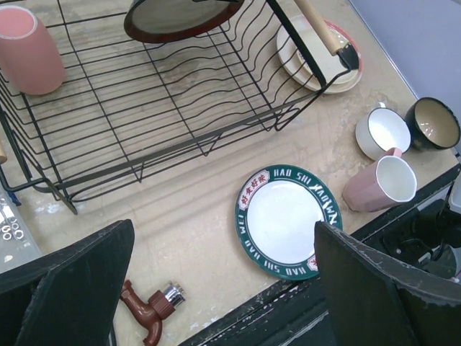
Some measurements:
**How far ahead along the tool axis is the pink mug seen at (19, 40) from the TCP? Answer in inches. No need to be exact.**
12 inches in the pointing direction.

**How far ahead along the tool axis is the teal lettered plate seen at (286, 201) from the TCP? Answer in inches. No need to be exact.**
10 inches in the pointing direction.

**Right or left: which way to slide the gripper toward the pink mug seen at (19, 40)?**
For the pink mug seen at (19, 40), it's left.

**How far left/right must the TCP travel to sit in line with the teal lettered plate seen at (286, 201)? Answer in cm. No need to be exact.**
9 centimeters right or so.

